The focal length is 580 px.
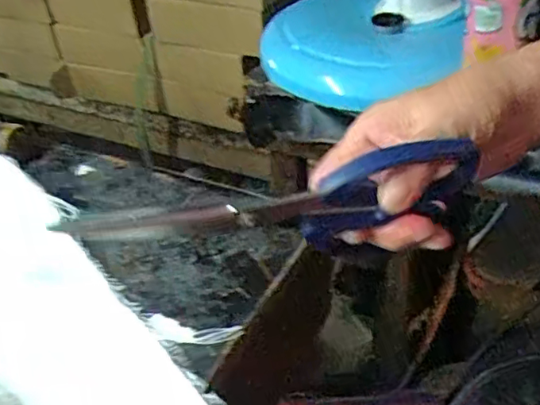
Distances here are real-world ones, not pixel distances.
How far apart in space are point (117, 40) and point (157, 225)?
85.6 cm

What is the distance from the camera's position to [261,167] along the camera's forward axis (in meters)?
1.05

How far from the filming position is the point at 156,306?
0.31 meters

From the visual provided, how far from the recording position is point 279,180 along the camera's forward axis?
0.80 metres

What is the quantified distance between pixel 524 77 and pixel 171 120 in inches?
33.40

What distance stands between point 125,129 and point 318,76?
61.8 cm

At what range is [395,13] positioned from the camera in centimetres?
69.4

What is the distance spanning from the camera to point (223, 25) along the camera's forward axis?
880mm

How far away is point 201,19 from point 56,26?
1.166 feet

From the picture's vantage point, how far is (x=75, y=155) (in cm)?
44.2

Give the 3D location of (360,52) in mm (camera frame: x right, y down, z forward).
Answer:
(102, -170, 660)

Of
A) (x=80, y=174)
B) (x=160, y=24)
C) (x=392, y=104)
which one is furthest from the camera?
(x=160, y=24)

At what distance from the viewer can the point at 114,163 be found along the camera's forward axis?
426mm

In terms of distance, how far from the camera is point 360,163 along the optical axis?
0.26 meters

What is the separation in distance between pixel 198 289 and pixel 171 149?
841 mm

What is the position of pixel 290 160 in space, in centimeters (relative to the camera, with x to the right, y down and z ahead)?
(2.7, -5.5, 77.0)

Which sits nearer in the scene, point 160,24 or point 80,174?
point 80,174

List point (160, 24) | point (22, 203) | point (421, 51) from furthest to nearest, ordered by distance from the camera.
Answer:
point (160, 24) > point (421, 51) > point (22, 203)

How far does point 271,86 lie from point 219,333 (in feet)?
1.52

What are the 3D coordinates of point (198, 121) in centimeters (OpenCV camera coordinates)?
(-12.5, -14.3, 102.1)

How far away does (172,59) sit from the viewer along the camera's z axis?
0.95m

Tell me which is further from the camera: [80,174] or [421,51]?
[421,51]

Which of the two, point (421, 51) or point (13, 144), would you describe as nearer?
point (13, 144)
